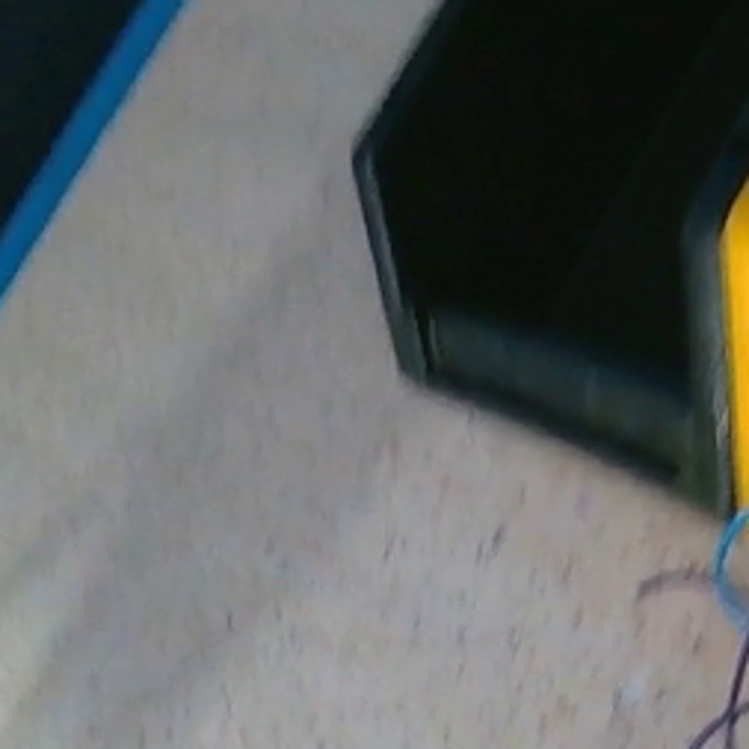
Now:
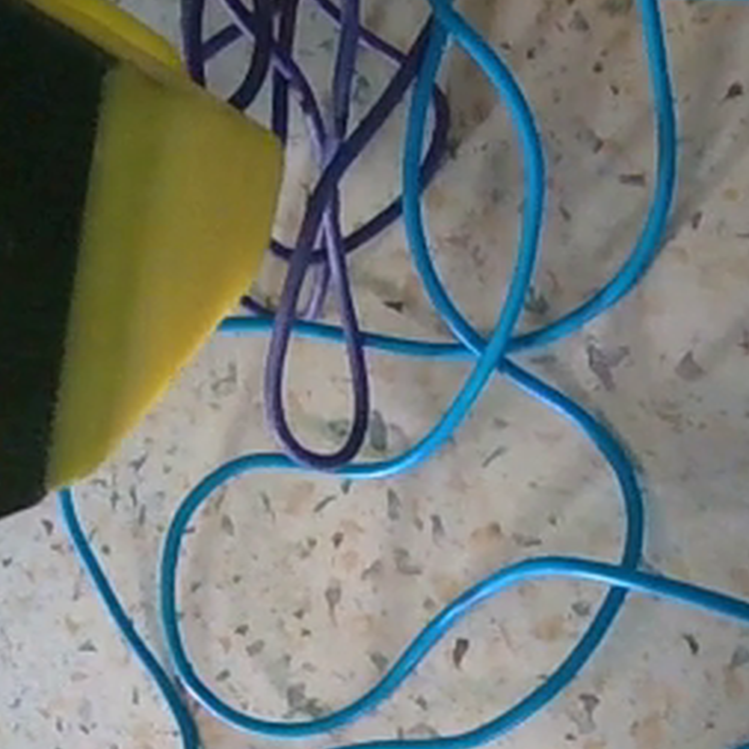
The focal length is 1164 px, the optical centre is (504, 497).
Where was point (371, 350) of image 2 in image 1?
out of view
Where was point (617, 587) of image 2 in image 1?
out of view
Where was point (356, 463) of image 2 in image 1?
out of view
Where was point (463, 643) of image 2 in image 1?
out of view
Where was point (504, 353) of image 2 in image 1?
out of view
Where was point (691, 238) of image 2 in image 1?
out of view
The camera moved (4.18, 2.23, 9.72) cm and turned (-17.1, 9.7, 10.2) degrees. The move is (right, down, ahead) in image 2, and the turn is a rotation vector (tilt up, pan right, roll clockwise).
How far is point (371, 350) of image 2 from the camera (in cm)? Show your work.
Same point in image 1: out of view, so can't triangulate
Estimated depth: about 14.8 cm
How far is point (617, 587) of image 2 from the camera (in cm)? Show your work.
Same point in image 1: out of view, so can't triangulate
Estimated depth: about 12.7 cm
